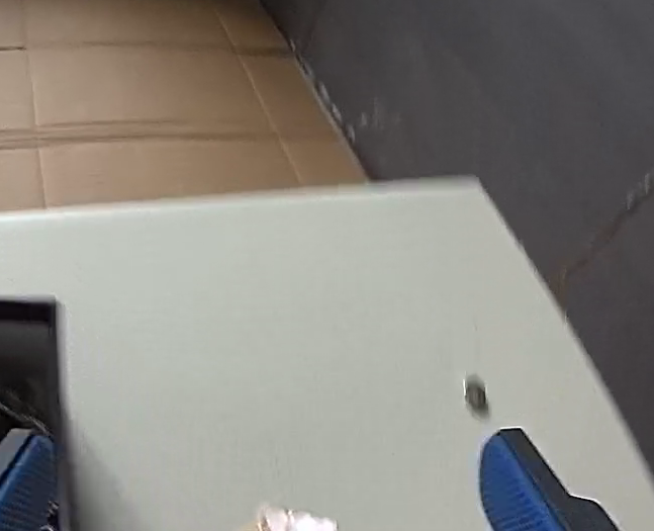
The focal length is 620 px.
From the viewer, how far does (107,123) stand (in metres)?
0.950

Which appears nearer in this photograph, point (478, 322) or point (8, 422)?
point (8, 422)

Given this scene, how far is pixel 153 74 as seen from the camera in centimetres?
106.6

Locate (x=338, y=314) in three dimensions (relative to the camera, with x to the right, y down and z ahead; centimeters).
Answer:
(0.6, 2.4, 30.9)

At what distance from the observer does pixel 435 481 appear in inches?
10.68

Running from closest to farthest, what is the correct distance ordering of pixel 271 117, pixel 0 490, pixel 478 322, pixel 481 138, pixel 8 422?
pixel 0 490 < pixel 8 422 < pixel 478 322 < pixel 481 138 < pixel 271 117

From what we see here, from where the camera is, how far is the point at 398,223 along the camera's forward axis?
0.366 m

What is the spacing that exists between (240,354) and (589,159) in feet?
1.959

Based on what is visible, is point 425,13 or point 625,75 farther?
point 425,13

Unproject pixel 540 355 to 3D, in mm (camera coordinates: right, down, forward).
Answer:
(124, 52, 344)

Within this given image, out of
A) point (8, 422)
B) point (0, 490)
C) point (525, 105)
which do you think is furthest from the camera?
point (525, 105)

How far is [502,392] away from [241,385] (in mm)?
142

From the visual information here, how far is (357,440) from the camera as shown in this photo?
27.0 centimetres

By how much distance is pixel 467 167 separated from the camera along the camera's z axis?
0.895 metres

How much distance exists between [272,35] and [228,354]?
1.152m

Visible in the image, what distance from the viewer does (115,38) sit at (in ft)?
3.586

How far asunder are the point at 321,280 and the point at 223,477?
11.9 cm

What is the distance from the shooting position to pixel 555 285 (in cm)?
77.9

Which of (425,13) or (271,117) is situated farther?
(271,117)

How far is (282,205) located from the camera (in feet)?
1.111

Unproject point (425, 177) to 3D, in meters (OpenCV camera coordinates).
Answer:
(0.157, -0.139, 0.977)

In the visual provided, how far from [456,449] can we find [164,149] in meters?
0.796

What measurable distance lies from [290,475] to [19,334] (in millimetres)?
123
